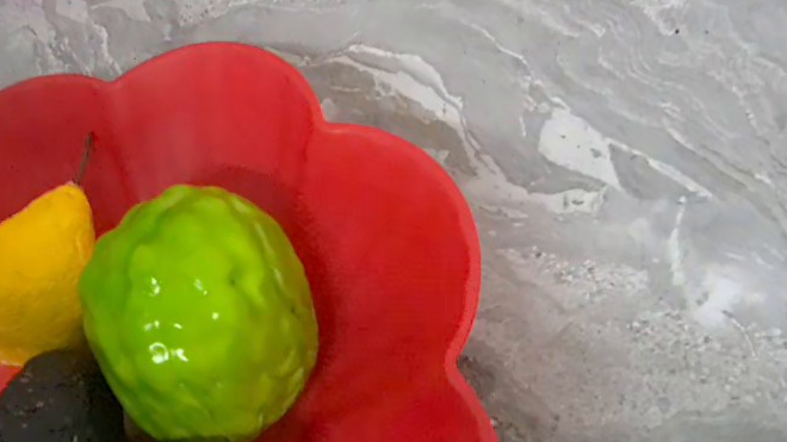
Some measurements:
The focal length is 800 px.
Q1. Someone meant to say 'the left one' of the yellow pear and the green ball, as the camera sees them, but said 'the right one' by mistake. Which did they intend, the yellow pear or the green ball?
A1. the yellow pear

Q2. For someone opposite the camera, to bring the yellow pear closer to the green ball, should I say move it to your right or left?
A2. left

